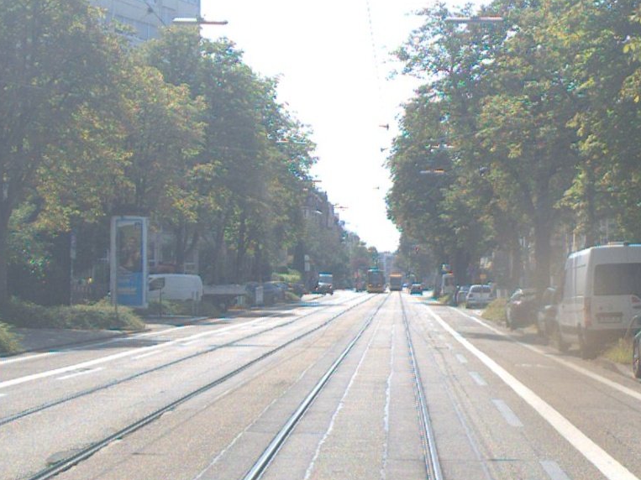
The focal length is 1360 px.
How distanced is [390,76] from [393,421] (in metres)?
35.5

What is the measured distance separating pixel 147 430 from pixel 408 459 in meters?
3.37

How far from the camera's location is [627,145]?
2632cm

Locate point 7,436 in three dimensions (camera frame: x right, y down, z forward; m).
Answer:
(-2.98, 1.80, 13.17)

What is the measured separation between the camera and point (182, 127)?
2246 inches

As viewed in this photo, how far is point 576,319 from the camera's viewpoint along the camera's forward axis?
1257 inches

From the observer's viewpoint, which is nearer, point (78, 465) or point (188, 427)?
point (78, 465)

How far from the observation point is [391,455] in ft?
38.7

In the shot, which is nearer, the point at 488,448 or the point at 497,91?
the point at 488,448

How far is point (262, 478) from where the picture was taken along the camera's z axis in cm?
1090

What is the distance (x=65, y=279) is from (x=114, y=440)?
2049 inches

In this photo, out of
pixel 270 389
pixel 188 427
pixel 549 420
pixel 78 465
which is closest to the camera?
pixel 78 465

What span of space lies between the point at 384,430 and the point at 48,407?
4880mm

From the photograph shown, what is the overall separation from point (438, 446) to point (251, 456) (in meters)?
1.80

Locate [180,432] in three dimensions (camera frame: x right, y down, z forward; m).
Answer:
(-1.40, 1.85, 13.70)

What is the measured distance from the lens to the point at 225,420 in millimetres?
14744

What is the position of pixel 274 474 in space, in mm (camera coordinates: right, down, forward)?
(-368, 1780, 10796)

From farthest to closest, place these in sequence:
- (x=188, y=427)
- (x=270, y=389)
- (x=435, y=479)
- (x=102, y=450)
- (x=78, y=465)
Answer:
(x=270, y=389)
(x=188, y=427)
(x=102, y=450)
(x=78, y=465)
(x=435, y=479)

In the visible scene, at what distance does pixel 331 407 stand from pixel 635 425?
12.3 ft

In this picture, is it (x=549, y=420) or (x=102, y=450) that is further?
(x=549, y=420)

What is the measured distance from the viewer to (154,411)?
15.9m

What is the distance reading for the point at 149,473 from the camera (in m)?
10.8

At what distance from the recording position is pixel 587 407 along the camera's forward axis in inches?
674
